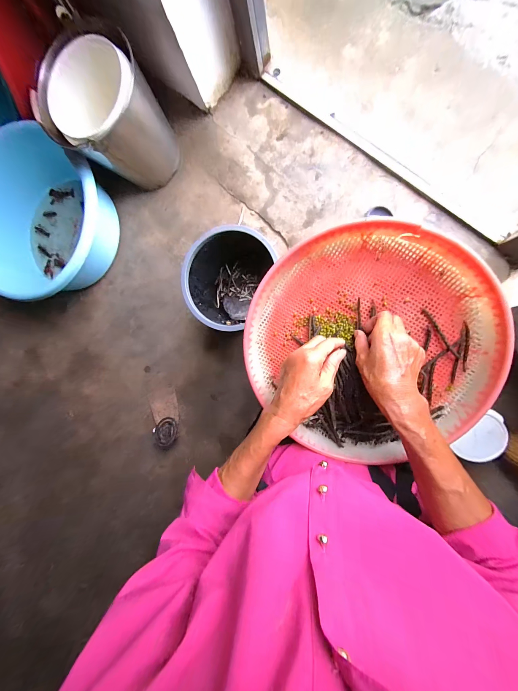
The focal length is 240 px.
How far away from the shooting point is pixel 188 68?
68.4cm

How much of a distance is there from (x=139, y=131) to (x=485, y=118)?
1.012 meters

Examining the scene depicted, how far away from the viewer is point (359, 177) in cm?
75.1

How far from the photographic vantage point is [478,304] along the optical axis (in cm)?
33.7

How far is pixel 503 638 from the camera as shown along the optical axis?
0.164 m

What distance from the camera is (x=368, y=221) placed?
0.329m

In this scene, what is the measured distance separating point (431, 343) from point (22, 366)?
4.830 feet

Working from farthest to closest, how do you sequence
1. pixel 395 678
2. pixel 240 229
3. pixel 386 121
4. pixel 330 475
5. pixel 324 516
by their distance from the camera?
pixel 386 121 > pixel 240 229 > pixel 330 475 > pixel 324 516 > pixel 395 678

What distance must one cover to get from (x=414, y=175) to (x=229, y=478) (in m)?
0.927

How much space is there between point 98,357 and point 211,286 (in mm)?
693

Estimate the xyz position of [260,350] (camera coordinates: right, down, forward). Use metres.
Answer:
(0.003, 0.009, 0.428)

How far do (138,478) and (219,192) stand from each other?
115.6 centimetres

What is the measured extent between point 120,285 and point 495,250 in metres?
1.240

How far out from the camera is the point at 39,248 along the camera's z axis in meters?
1.015

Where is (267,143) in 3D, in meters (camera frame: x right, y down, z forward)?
(0.029, -0.669, 0.808)

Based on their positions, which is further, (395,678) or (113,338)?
(113,338)

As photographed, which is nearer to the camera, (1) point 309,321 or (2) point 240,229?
(1) point 309,321

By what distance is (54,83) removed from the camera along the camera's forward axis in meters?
0.659

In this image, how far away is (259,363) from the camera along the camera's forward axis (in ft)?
1.389

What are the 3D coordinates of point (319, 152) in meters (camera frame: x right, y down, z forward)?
(0.190, -0.611, 0.771)

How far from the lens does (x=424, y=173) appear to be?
2.347 feet

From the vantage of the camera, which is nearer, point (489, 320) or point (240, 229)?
point (489, 320)

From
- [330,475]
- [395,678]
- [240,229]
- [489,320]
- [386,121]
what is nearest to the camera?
[395,678]
